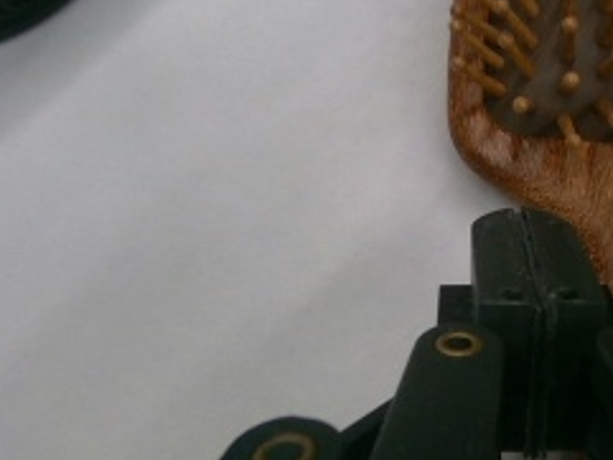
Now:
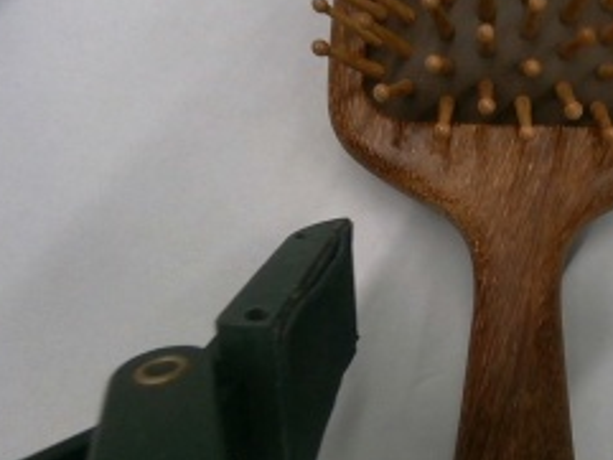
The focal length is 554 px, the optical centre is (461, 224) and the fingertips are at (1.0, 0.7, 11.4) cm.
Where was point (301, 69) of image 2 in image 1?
[410, 90]
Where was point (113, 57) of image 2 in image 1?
[235, 71]
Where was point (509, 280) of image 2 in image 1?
out of view
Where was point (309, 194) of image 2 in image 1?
[417, 204]
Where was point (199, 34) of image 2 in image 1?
[316, 54]
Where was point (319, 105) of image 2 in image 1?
[429, 122]
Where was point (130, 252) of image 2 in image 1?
[250, 253]
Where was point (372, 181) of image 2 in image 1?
[482, 193]
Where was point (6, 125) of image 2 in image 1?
[132, 130]
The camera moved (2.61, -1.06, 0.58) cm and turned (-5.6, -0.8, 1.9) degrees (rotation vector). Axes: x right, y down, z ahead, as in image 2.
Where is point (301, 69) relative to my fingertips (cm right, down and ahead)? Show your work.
In image 1: (410, 90)
Lens distortion: small
Without the rotation = (410, 90) rotated by (5.6, 0.8, -1.9) degrees = (411, 33)
Parallax in x = 411 − 301 = 110 px
Pixels from centre = 411 − 461 = -50 px
Depth = (focal length × move right − pixels from centre × move ahead) ÷ parallax = (554 × 2.61 − (-50) × 0.58) ÷ 110 = (1445.94 − (-29)) ÷ 110 = 1474.94 ÷ 110 = 13.4 cm
Right of the camera = (x − centre x) × depth ÷ focal length = (301 − 461) × 13.4 ÷ 554 = -3.9 cm
Down from the camera = (y − centre y) × depth ÷ focal length = (69 − 224) × 13.4 ÷ 554 = -3.7 cm
Offset = (right, down, depth) − fingertips = (-3.9, -3.7, 13.4) − (1.0, 0.7, 11.4) = (-4.9, -4.4, 2.0) cm
Between the fingers? no
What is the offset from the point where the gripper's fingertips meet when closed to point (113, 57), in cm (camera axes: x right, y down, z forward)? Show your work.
In image 1: (235, 71)
Lens distortion: small
Without the rotation = (235, 71) rotated by (5.6, 0.8, -1.9) degrees = (231, 20)
Parallax in x = 231 − 113 = 118 px
Pixels from centre = 231 − 461 = -230 px
Depth = (focal length × move right − pixels from centre × move ahead) ÷ parallax = (554 × 2.61 − (-230) × 0.58) ÷ 118 = (1445.94 − (-133.4)) ÷ 118 = 1579.34 ÷ 118 = 13.4 cm
Right of the camera = (x − centre x) × depth ÷ focal length = (113 − 461) × 13.4 ÷ 554 = -8.4 cm
Down from the camera = (y − centre y) × depth ÷ focal length = (57 − 224) × 13.4 ÷ 554 = -4.0 cm
Offset = (right, down, depth) − fingertips = (-8.4, -4.0, 13.4) − (1.0, 0.7, 11.4) = (-9.4, -4.7, 2.0) cm
Between the fingers? no
